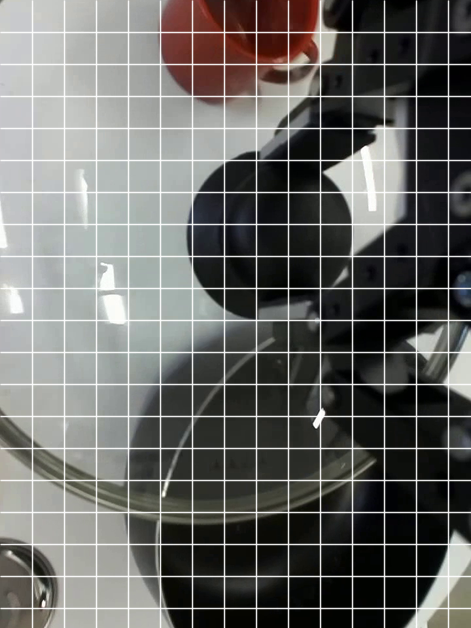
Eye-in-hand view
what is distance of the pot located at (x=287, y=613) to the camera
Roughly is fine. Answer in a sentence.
Looking through the camera, the pot located at (x=287, y=613) is about 15 inches away.
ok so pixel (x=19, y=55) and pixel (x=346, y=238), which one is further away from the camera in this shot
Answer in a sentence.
When pixel (x=19, y=55) and pixel (x=346, y=238) are compared by camera distance, the farther is pixel (x=19, y=55).
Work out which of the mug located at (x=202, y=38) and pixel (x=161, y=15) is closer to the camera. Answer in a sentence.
For the mug located at (x=202, y=38) versus pixel (x=161, y=15), closer to the camera is the mug located at (x=202, y=38).
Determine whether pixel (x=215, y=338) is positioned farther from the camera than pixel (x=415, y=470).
yes
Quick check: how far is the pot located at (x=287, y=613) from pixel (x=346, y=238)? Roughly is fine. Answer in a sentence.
The straight-line distance between the pot located at (x=287, y=613) and pixel (x=346, y=238) is 13 inches.
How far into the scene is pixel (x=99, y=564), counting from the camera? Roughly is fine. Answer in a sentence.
The depth at pixel (x=99, y=564) is 14 inches.
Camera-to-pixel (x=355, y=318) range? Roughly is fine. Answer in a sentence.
From the viewpoint of this photo, pixel (x=355, y=318) is 4 inches away.
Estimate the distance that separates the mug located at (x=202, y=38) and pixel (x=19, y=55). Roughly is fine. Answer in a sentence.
Going straight from the mug located at (x=202, y=38) to pixel (x=19, y=55) covers 5 inches.
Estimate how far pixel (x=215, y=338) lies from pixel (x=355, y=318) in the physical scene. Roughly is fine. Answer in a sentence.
distance from pixel (x=355, y=318) to pixel (x=215, y=338) is roughly 11 inches
